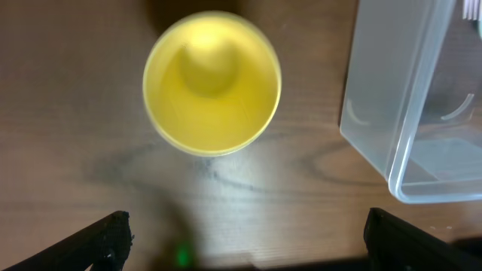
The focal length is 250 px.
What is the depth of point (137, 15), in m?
0.183
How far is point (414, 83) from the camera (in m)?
0.150
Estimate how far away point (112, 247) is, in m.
0.083
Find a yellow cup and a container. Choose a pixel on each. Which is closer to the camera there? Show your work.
Yellow cup: at (212, 83), depth ≈ 21.1 cm
Container: at (410, 125), depth ≈ 15.7 cm
Depths: 15.7 < 21.1
Closer: container
